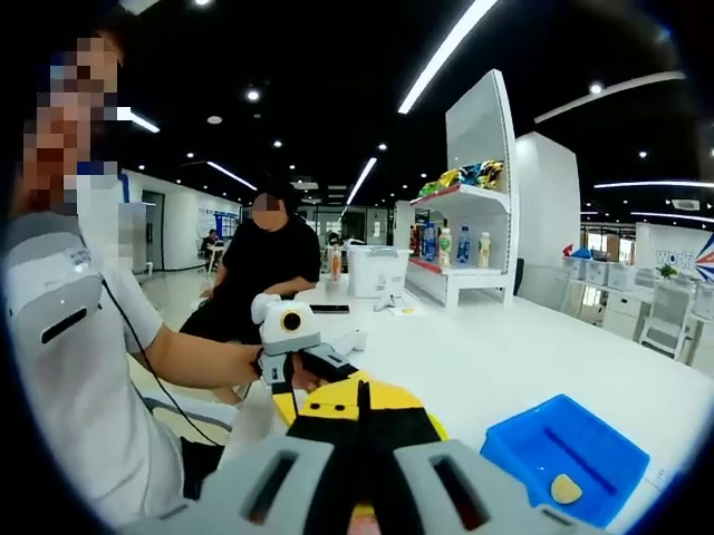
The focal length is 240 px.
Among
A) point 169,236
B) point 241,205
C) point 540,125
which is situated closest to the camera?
point 540,125

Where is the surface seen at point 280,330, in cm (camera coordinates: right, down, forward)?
(-11.0, 7.8, 27.1)

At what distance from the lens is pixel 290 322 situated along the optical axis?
0.906ft

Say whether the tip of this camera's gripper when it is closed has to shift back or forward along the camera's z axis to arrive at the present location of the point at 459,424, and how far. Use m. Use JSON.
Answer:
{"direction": "forward", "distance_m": 0.178}

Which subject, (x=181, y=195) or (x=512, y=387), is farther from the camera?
(x=181, y=195)

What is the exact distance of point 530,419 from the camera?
0.22m

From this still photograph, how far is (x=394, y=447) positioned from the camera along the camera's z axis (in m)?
0.06

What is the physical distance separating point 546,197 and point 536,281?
1335 millimetres

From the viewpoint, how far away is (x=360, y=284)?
1.07m

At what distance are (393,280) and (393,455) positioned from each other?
3.405 feet

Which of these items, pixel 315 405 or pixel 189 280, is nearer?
pixel 315 405

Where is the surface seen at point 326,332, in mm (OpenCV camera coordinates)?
(-129, 197, 686)

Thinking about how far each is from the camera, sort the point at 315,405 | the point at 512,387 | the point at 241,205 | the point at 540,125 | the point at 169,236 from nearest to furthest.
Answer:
1. the point at 315,405
2. the point at 512,387
3. the point at 540,125
4. the point at 169,236
5. the point at 241,205

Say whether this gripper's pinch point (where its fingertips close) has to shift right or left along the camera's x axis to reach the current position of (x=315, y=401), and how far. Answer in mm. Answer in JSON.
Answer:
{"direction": "left", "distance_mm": 32}

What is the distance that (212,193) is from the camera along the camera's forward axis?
5.34 metres

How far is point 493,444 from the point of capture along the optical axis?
19.1 cm

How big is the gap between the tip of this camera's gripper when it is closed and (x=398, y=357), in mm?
462

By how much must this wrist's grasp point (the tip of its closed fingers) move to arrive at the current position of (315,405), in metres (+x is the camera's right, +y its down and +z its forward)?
(-0.032, -0.003, -0.051)

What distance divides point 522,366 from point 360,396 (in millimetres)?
570

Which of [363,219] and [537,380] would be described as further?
[363,219]

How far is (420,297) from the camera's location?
114.7cm

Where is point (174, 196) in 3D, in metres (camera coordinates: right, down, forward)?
(-4.879, -1.788, 4.196)

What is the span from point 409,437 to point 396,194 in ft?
18.14

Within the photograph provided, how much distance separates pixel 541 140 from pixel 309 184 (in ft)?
15.30

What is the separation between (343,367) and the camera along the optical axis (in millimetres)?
261

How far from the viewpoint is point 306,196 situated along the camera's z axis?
5.06 m

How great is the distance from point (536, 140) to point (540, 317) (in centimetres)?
250.1
